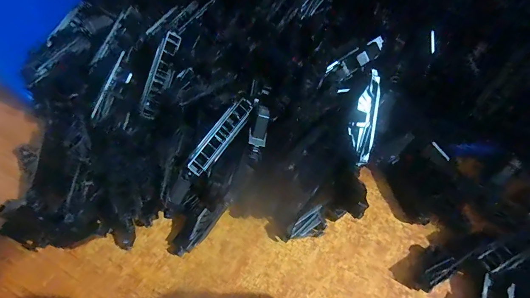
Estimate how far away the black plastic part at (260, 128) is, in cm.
26.3
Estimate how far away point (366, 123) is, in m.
0.263
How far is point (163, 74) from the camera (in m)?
0.259
